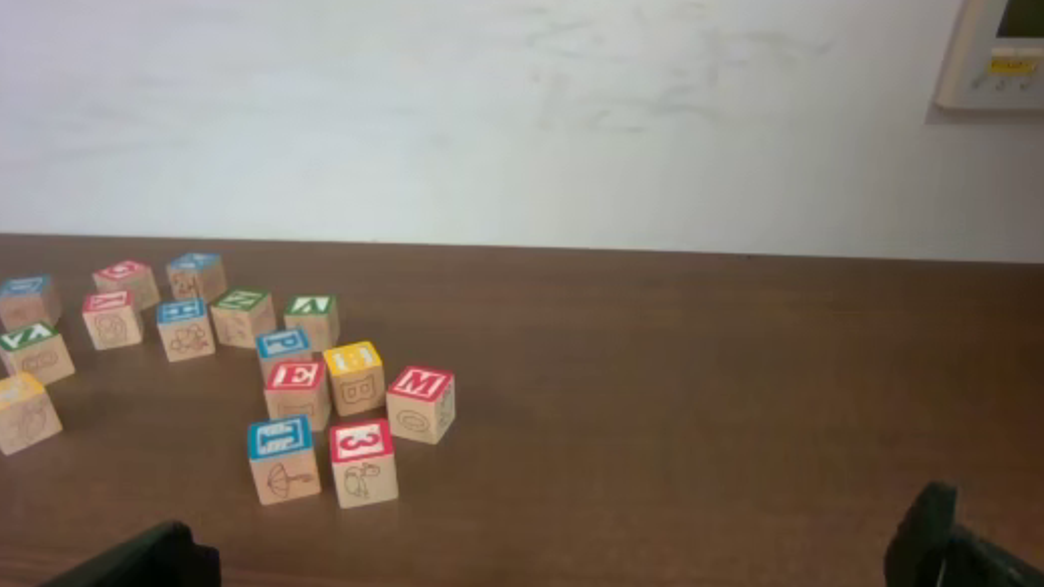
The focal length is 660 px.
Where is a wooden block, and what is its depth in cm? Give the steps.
Position in the image: (13, 407)
Opposite edges: (0, 382), (31, 443)
Size in pixels = √((31 - 0)² + (443 - 382)²) = 68 px
Actual size ≈ 3.9 cm
Distance = focal length × actual size / size in pixels = 660 × 3.9 / 68 = 37.9 cm
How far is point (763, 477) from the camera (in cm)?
35.9
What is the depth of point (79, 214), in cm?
63.4
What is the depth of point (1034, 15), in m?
0.515
